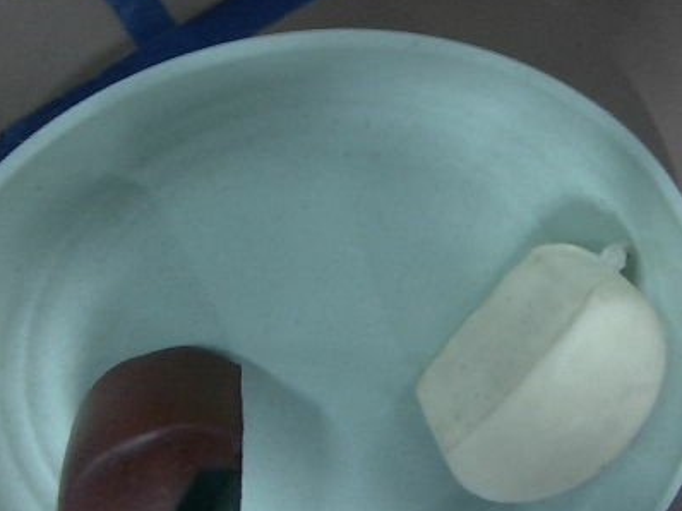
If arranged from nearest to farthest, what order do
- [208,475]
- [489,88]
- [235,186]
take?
[208,475]
[489,88]
[235,186]

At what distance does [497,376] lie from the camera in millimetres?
189

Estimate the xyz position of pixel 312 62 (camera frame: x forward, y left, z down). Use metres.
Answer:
(0.162, 0.006, -0.040)

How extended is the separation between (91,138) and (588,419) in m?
0.128

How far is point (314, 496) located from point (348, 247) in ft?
0.261

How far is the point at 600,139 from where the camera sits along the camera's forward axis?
17.4 centimetres

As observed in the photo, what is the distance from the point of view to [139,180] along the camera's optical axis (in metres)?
0.184

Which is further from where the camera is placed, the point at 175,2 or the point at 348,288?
the point at 348,288

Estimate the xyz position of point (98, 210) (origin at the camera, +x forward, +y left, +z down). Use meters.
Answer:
(0.185, 0.055, -0.011)

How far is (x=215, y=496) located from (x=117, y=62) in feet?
0.312

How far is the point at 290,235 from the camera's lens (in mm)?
197

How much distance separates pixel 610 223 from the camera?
196mm

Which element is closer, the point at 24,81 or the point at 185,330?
the point at 24,81

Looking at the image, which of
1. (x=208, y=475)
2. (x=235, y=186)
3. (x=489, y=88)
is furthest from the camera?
(x=235, y=186)

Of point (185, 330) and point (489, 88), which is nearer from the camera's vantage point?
point (489, 88)

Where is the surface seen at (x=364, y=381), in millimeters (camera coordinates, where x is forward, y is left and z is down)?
(219, -6, 34)

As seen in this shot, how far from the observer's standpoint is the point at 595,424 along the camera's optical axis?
0.188 meters

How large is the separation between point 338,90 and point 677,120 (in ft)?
0.299

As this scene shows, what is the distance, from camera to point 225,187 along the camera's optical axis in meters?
0.189

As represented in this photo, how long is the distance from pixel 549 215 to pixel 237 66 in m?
0.090

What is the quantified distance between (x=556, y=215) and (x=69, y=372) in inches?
5.05

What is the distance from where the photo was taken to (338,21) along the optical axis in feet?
0.582

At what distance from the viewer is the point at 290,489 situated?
23.3 cm
